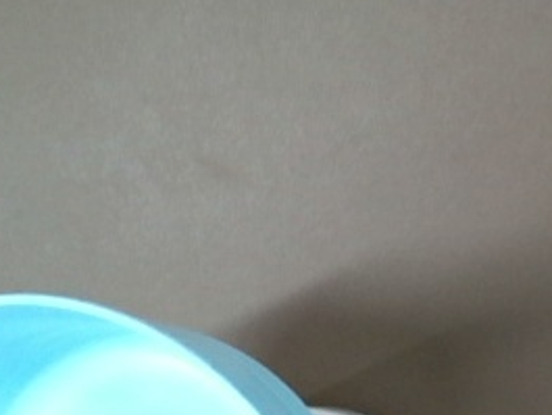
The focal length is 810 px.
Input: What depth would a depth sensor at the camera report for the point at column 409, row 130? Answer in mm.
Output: roughly 263 mm
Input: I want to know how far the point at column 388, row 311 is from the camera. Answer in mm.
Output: roughly 264 mm
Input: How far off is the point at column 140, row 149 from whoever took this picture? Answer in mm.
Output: roughly 282 mm
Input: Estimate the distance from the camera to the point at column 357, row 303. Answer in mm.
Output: roughly 266 mm
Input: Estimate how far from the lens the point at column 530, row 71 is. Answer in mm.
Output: roughly 256 mm
